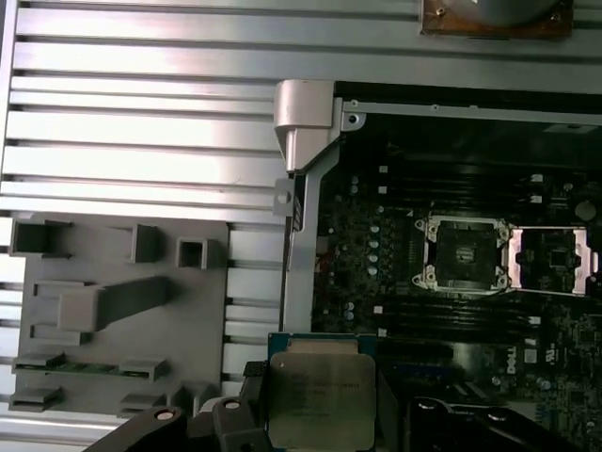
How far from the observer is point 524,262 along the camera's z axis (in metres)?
0.37

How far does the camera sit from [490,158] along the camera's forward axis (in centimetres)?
35.5

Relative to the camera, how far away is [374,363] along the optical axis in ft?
0.49

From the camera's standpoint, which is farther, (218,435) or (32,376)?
(32,376)

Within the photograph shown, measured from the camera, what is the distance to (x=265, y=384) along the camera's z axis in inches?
5.64

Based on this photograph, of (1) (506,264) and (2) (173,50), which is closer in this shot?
(1) (506,264)

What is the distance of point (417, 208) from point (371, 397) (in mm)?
256

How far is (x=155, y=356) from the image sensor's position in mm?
390

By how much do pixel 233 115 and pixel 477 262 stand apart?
0.969 ft

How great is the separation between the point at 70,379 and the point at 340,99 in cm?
39.2

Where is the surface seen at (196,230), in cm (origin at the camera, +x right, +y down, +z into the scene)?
(-10.9, 0.0, 39.6)

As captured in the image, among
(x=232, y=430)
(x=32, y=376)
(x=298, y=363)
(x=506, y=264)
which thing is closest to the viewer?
(x=232, y=430)

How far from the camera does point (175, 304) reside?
0.39 m

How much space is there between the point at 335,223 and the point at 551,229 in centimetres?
21.2

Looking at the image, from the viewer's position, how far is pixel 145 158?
16.09 inches

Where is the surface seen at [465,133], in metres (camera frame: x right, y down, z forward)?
(0.120, -0.070, 0.268)

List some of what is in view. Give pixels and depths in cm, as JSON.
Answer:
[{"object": "single silver-topped square cpu", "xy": [319, 400], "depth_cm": 14.8}]

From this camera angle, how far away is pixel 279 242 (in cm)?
39.8
